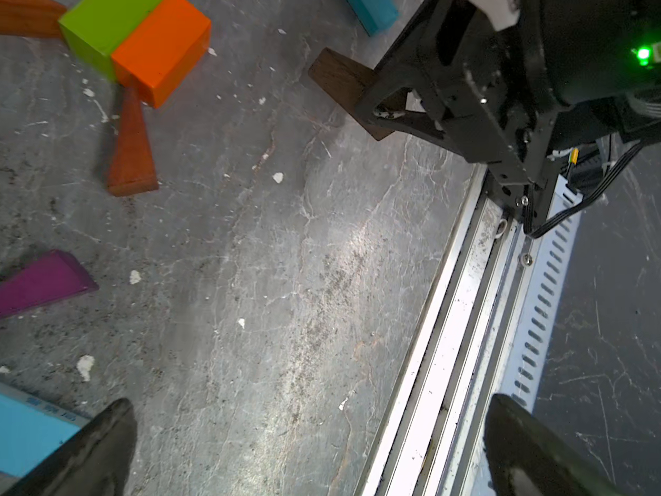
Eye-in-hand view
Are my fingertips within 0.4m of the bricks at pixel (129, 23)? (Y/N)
Y
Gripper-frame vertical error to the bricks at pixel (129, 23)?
0.092m up
